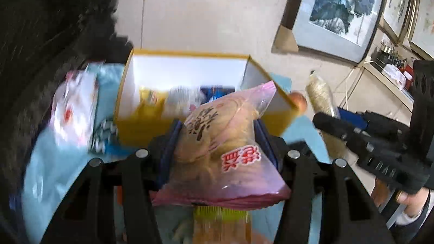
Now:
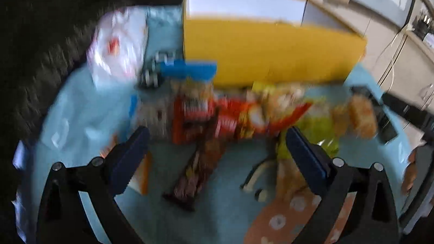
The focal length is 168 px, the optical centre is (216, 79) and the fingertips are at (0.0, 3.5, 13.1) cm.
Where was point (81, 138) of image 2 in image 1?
[53, 192]
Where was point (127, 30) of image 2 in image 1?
[79, 97]
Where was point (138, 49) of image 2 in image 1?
[88, 117]
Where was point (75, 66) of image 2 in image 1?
[40, 129]
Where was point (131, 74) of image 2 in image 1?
[84, 140]
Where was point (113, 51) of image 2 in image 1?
[68, 120]
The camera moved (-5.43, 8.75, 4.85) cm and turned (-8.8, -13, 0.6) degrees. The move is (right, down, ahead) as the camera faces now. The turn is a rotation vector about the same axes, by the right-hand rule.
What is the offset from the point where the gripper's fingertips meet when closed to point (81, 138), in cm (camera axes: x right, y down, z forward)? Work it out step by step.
Match in image 1: (53, 192)
Lens distortion: too large to triangulate
Estimated depth ≈ 15.2 cm
Right of the camera ≈ -17.4 cm
Down from the camera ≈ 7.5 cm
From the fingertips = (right, down, depth) − fingertips = (-17.4, 7.5, 15.2) − (0.0, 3.5, 13.1) = (-17.4, 4.0, 2.1) cm
Would closing now pinch that exact spot? no
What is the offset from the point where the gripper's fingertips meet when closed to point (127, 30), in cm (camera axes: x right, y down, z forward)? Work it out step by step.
Match in image 1: (79, 97)
Lens distortion: too large to triangulate
Estimated depth ≈ 28.0 cm
Right of the camera ≈ -17.2 cm
Down from the camera ≈ -9.4 cm
From the fingertips = (right, down, depth) − fingertips = (-17.2, -9.4, 28.0) − (0.0, 3.5, 13.1) = (-17.2, -12.9, 14.9) cm
Would closing now pinch that exact spot? no
